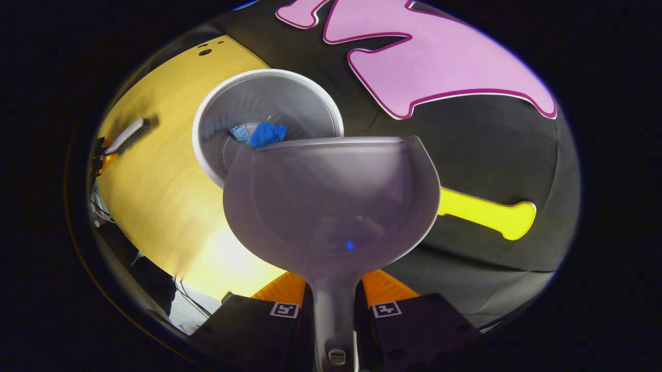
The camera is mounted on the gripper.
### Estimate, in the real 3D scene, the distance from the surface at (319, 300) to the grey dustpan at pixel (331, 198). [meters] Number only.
0.113

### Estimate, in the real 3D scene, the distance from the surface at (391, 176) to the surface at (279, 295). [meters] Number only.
0.162

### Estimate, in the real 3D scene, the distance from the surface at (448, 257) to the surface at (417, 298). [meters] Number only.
0.685

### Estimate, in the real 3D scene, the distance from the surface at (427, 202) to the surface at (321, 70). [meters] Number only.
0.300

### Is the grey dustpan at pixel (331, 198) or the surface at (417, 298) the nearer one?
surface at (417, 298)

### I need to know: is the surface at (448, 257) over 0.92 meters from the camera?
No.

